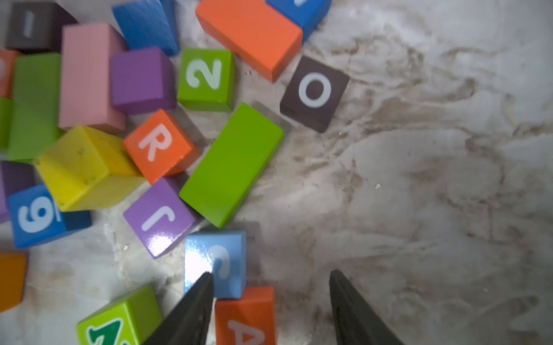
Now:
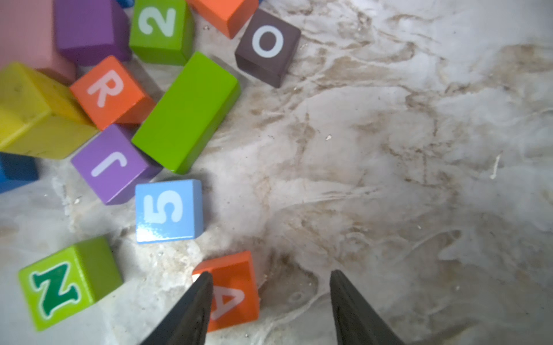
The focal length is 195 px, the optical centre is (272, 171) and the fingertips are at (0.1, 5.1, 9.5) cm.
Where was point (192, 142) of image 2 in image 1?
[237, 196]
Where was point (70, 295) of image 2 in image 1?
out of view
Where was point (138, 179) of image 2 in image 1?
[185, 233]
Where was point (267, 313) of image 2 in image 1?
out of view
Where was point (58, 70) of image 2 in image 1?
[112, 123]
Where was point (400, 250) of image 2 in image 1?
[463, 316]
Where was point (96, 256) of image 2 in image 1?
[144, 309]
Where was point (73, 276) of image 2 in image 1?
[125, 333]
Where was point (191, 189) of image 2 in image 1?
[239, 244]
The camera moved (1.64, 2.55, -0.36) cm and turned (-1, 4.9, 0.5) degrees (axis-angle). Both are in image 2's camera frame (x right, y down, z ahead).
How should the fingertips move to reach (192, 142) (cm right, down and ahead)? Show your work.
Match in image 1: (237, 196)
Lens distortion: small
With the camera's turn undone = (237, 196) rotated by (1, -4.9, -0.5) degrees = (220, 193)
Shift in y = 193 - 142 = 51 px
Pixels from centre = 193 - 171 = 22 px
Depth = (focal length * move down - pixels from centre * move ahead) / shift = (195 * 2.55 - 22 * (-0.36)) / 51 = (497.25 - (-7.92)) / 51 = 505.17 / 51 = 9.9 cm
Right of the camera = (x - centre x) * depth / focal length = (192 - 272) * 9.9 / 195 = -4.1 cm
Down from the camera = (y - centre y) * depth / focal length = (142 - 171) * 9.9 / 195 = -1.5 cm
From the fingertips = (right, down, depth) - fingertips = (-4.1, -1.5, 9.9) - (0.1, 5.1, 9.5) = (-4.2, -6.6, 0.4) cm
Between the fingers? no
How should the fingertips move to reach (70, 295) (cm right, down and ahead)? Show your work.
Match in image 1: out of view, so can't triangulate
Depth ≈ 9.1 cm
Right of the camera ≈ -9.4 cm
Down from the camera ≈ 5.4 cm
From the fingertips = (right, down, depth) - fingertips = (-9.4, 5.4, 9.1) - (0.1, 5.1, 9.5) = (-9.5, 0.3, -0.4) cm
Between the fingers? no
